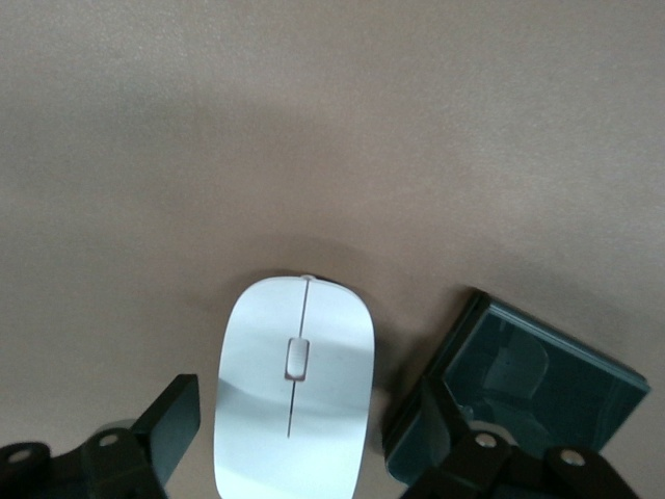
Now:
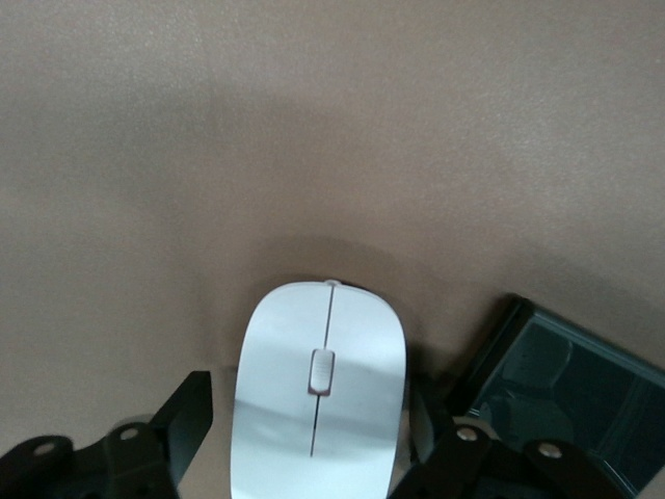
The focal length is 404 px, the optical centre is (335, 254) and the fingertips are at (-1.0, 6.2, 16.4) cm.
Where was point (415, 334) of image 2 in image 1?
[383, 324]
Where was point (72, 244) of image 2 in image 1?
[65, 242]
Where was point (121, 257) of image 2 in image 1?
[111, 254]
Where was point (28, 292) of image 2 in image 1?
[23, 287]
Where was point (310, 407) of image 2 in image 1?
[286, 391]
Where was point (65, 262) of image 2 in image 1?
[59, 259]
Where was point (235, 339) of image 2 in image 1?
[218, 330]
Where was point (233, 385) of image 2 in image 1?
[216, 371]
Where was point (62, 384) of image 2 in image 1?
[55, 374]
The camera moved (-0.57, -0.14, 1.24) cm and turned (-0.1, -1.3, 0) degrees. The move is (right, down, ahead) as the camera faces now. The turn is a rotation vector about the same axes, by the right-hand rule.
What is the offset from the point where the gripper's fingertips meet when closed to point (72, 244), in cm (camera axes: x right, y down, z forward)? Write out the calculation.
Same point in image 1: (65, 242)
Lens distortion: small
With the camera's turn undone = (65, 242) rotated by (0.1, 1.3, 0) degrees = (78, 241)
Parallax in x = 78 - 72 = 6 px, too small to triangulate
Depth: about 14.6 cm
Right of the camera = (x - centre x) * depth / focal length = (72 - 335) * 14.6 / 404 = -9.5 cm
Down from the camera = (y - centre y) * depth / focal length = (244 - 254) * 14.6 / 404 = -0.4 cm
Offset = (right, down, depth) - fingertips = (-9.5, -0.4, 14.6) - (-1.0, 6.2, 16.4) = (-8.5, -6.6, -1.8) cm
If I closed now, would that point be between the fingertips? no
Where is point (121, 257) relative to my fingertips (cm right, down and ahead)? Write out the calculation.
Same point in image 1: (111, 254)
Lens distortion: small
With the camera's turn undone = (111, 254) rotated by (0.1, 1.3, 0) degrees = (123, 253)
Parallax in y = 253 - 257 = -4 px, too small to triangulate
Depth: about 14.6 cm
Right of the camera = (x - centre x) * depth / focal length = (121 - 335) * 14.6 / 404 = -7.7 cm
Down from the camera = (y - centre y) * depth / focal length = (257 - 254) * 14.6 / 404 = 0.1 cm
Offset = (right, down, depth) - fingertips = (-7.7, 0.1, 14.6) - (-1.0, 6.2, 16.4) = (-6.7, -6.1, -1.8) cm
If I closed now, would that point be between the fingertips? no
